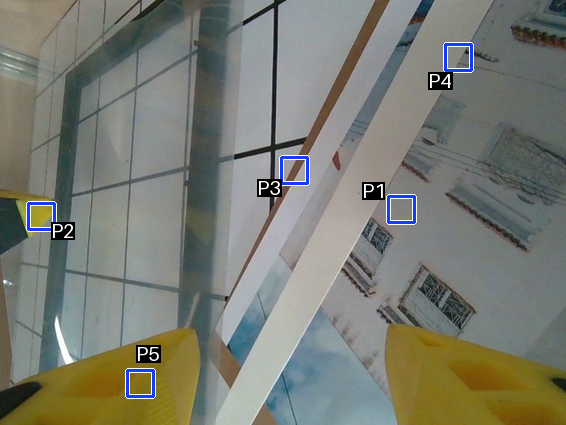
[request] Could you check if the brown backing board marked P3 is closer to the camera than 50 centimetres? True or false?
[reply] true
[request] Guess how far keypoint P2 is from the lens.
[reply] 32.2 centimetres
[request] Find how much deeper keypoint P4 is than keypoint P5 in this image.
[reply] 8.9 centimetres
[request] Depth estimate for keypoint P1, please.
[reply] 16.4 centimetres
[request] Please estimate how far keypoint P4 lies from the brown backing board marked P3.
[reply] 10.0 centimetres
